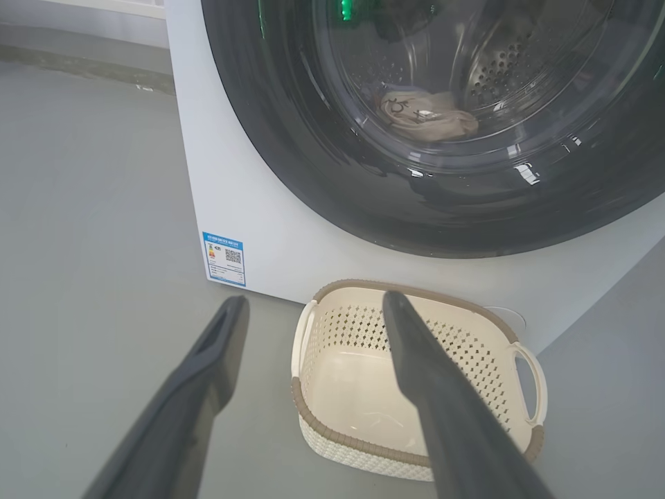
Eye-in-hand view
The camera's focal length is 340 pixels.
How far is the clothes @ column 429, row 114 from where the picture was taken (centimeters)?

Around 40.8 centimeters.

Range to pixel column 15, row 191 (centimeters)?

Maybe 69.8 centimeters.

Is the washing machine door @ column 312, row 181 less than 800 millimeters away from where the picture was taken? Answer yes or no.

Yes.

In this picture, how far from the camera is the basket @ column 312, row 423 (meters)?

It's about 0.340 meters away.

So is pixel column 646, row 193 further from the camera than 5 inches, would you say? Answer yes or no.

Yes.

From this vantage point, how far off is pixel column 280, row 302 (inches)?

Somewhere near 24.0 inches.

